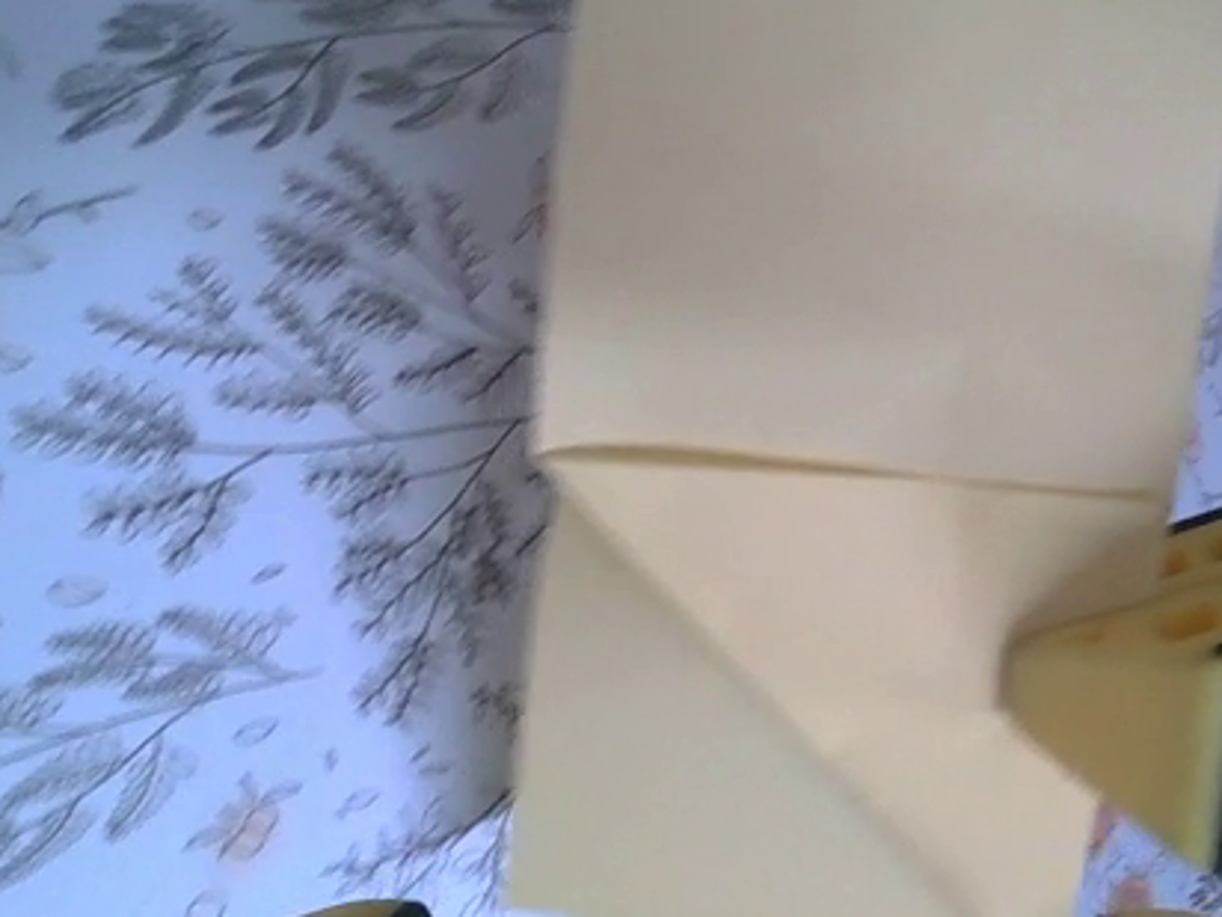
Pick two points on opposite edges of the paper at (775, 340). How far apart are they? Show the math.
True span ≈ 9.9 cm
Endpoints: (543, 302), (1190, 410)
Apparent span = √((1190 − 543)² + (410 − 302)²) = 656 px
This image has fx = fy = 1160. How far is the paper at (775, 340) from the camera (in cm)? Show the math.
Distance from the camera = focal length × true span ÷ apparent span = 1160 × 9.9 ÷ 656 = 17.5 cm
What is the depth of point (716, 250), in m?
0.168
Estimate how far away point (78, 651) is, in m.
0.181
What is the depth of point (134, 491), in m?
0.186
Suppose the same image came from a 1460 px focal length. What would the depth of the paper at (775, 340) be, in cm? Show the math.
Distance from the camera = focal length × true span ÷ apparent span = 1460 × 9.9 ÷ 656 = 22.0 cm
